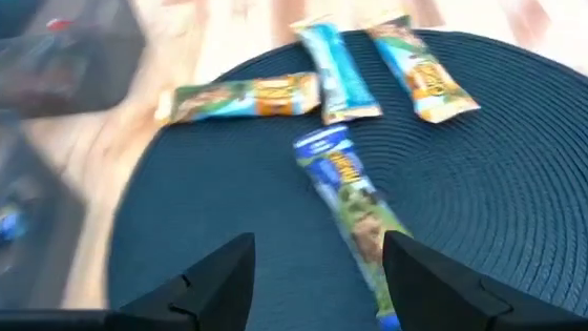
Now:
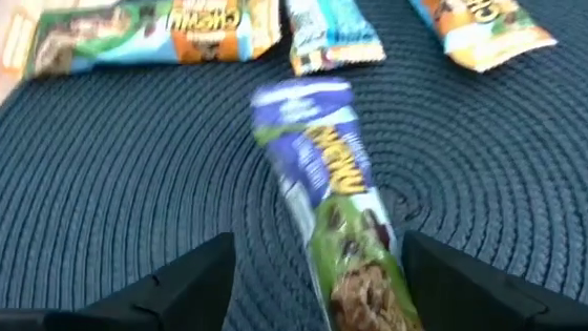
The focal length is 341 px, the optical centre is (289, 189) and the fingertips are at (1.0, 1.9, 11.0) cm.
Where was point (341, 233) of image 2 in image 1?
[352, 202]
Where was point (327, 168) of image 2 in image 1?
[339, 172]
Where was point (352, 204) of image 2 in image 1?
[355, 186]
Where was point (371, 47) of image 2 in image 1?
[372, 109]
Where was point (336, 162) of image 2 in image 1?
[344, 168]
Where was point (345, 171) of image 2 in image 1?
[349, 171]
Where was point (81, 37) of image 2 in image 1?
[202, 102]
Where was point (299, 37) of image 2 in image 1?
[329, 103]
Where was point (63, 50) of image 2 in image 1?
[192, 109]
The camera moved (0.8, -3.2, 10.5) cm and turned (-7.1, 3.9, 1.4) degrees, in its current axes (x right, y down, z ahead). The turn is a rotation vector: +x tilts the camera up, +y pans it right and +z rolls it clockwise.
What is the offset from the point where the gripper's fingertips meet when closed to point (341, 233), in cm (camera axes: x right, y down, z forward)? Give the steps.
Same point in image 1: (352, 202)
Lens distortion: small
With the camera's turn undone = (352, 202) rotated by (7.1, -3.9, -1.4) degrees = (328, 158)
Disparity in y = 158 - 233 = -75 px
Pixels from centre = 158 - 189 = -31 px
Depth = (focal length × move down - pixels from centre × move ahead) / disparity = (341 × (-3.2) - (-31) × 10.5) / (-75) = (-1091.2 - (-325.5)) / (-75) = -765.7 / (-75) = 10.2 cm
Right of the camera = (x - centre x) × depth / focal length = (341 - 289) × 10.2 / 341 = 1.6 cm
Down from the camera = (y - centre y) × depth / focal length = (233 - 189) × 10.2 / 341 = 1.3 cm
From the fingertips = (right, down, depth) - fingertips = (1.6, 1.3, 10.2) - (1.0, 1.9, 11.0) = (0.6, -0.6, -0.8) cm
Between the fingers? yes
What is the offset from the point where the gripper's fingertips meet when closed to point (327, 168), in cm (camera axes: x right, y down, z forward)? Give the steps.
Same point in image 1: (339, 172)
Lens distortion: small
With the camera's turn undone = (339, 172) rotated by (7.1, -3.9, -1.4) degrees = (315, 128)
Disparity in y = 128 - 168 = -40 px
Pixels from centre = 128 - 189 = -61 px
Depth = (focal length × move down - pixels from centre × move ahead) / disparity = (341 × (-3.2) - (-61) × 10.5) / (-40) = (-1091.2 - (-640.5)) / (-40) = -450.7 / (-40) = 11.3 cm
Right of the camera = (x - centre x) × depth / focal length = (327 - 289) × 11.3 / 341 = 1.3 cm
Down from the camera = (y - centre y) × depth / focal length = (168 - 189) × 11.3 / 341 = -0.7 cm
From the fingertips = (right, down, depth) - fingertips = (1.3, -0.7, 11.3) - (1.0, 1.9, 11.0) = (0.3, -2.6, 0.3) cm
Between the fingers? no
